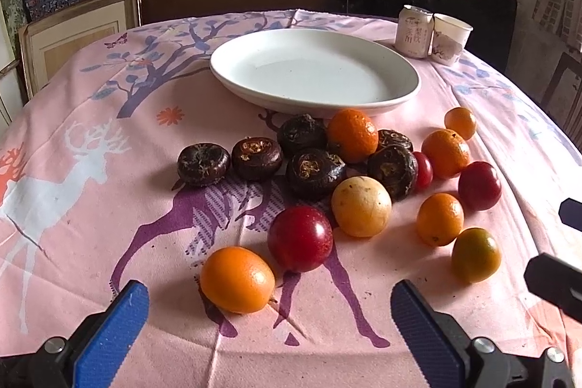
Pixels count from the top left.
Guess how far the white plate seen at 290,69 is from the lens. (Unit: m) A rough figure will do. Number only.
0.36

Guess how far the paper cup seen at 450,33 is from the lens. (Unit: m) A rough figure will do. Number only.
0.37

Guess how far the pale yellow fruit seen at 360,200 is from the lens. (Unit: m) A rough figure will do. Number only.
0.18

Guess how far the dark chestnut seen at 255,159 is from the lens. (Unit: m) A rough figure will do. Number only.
0.22

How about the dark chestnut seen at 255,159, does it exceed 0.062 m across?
No.

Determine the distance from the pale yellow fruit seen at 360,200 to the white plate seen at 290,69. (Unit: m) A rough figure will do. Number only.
0.25

